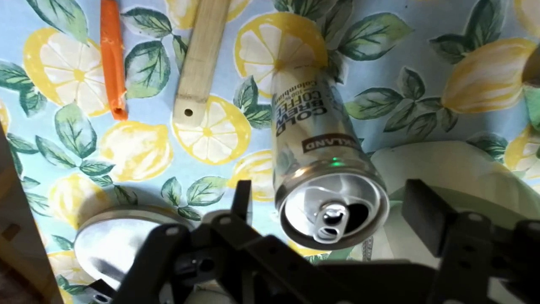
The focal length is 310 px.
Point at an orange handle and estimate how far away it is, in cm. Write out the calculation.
Location: (112, 58)
Edges: (101, 61), (122, 59)
Size in pixels = sqrt((122 - 101)**2 + (61 - 59)**2) = 21 px
Real size ~ 1.7 cm
Distance = focal length * real size / size in pixels = 310 * 1.7 / 21 = 25.1 cm
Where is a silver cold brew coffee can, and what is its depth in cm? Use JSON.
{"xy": [316, 122], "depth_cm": 16.8}
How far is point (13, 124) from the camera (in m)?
0.29
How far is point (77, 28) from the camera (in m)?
0.24
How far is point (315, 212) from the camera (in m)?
0.15
